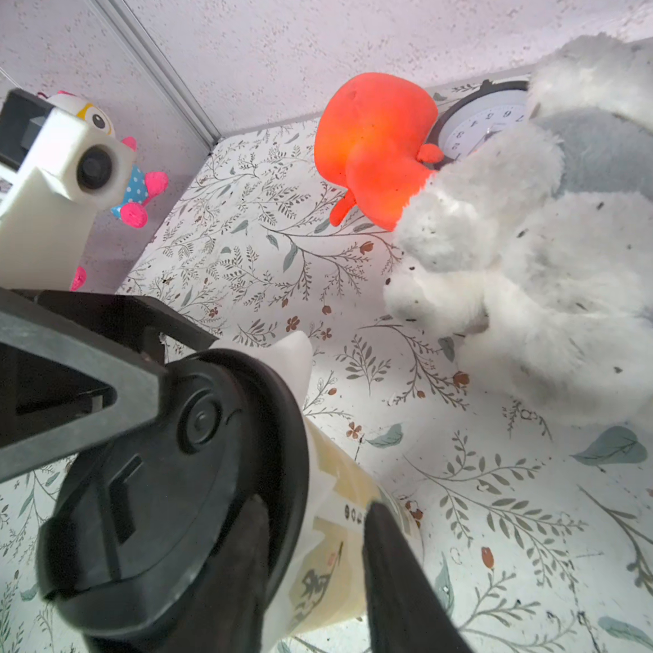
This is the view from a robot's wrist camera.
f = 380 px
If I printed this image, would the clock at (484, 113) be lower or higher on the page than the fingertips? higher
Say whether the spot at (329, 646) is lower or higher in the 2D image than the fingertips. lower
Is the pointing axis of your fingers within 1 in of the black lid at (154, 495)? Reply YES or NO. NO
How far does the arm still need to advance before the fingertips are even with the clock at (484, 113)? 34 cm
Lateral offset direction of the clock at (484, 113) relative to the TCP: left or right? right
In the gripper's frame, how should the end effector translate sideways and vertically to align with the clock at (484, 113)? right 16 cm / up 9 cm
